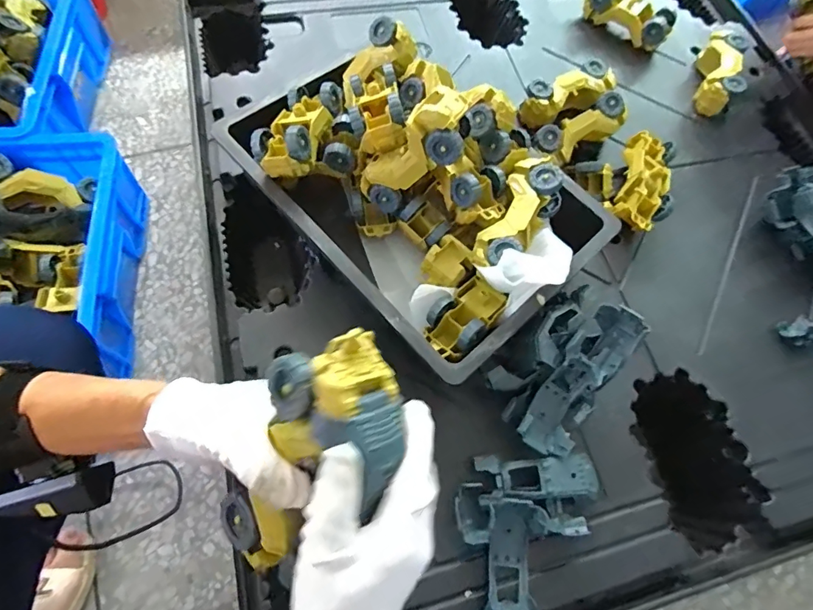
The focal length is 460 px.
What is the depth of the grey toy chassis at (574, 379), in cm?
52.3
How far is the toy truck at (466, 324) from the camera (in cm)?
53.0
